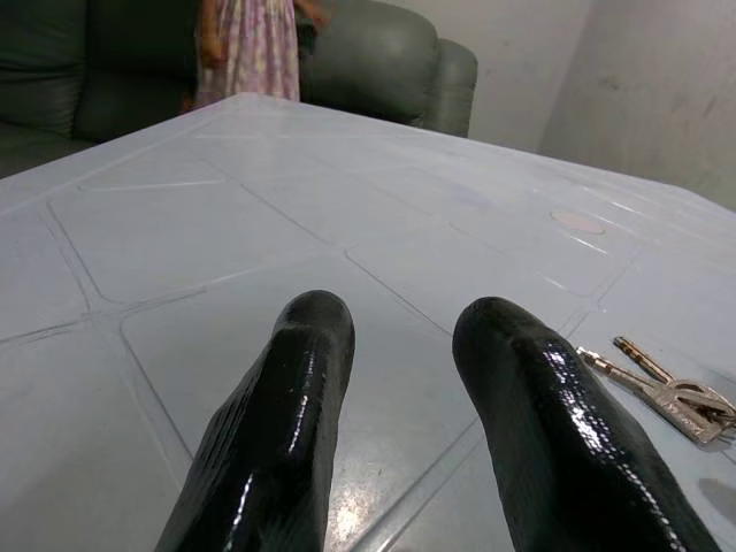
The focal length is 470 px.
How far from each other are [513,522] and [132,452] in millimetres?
92

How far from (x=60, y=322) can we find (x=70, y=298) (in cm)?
1.5

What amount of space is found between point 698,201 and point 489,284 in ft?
2.070

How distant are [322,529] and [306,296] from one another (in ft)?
0.145

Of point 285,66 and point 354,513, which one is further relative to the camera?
point 285,66

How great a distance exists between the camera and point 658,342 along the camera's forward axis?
0.803 feet

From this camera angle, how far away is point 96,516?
99 millimetres

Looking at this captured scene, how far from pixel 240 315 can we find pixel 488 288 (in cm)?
13.8

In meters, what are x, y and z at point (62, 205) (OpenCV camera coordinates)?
(-0.151, -0.034, 0.226)

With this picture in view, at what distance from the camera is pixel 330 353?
0.075 meters

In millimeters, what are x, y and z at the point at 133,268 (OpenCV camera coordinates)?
(-98, -2, 190)

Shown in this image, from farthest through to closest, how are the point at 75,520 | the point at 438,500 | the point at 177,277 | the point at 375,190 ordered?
the point at 375,190 > the point at 177,277 > the point at 438,500 > the point at 75,520

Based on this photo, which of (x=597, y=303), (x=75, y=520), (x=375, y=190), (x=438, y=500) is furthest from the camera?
(x=375, y=190)

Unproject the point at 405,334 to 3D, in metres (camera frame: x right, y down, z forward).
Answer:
(0.013, 0.025, 0.196)

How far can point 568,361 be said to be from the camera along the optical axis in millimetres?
71

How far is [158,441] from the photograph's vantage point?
0.120 metres

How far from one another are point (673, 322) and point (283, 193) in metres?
0.257

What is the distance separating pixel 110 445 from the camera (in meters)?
0.115

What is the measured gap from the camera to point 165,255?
0.206m

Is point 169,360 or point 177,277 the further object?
point 177,277

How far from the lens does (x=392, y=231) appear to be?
30.4 cm

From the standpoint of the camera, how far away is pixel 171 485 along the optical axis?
10.9cm

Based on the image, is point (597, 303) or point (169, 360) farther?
point (597, 303)
